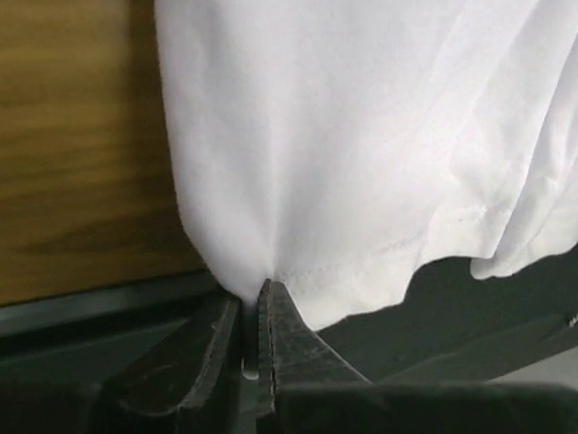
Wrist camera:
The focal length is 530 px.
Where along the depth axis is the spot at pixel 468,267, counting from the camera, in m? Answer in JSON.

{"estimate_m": 0.223}

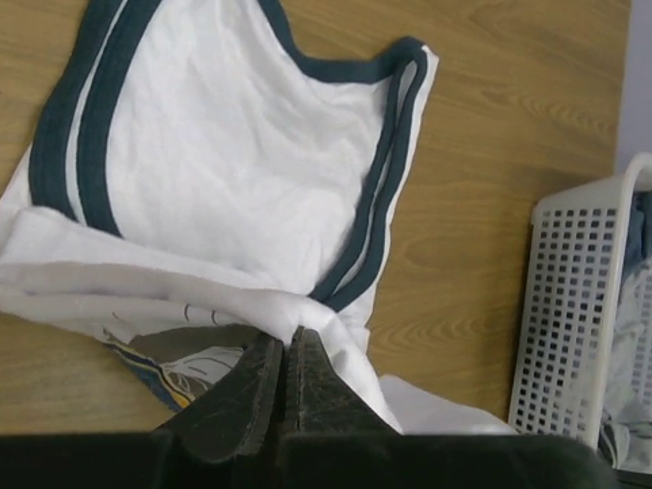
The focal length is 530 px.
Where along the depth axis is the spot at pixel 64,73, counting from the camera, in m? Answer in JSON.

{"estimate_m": 0.262}

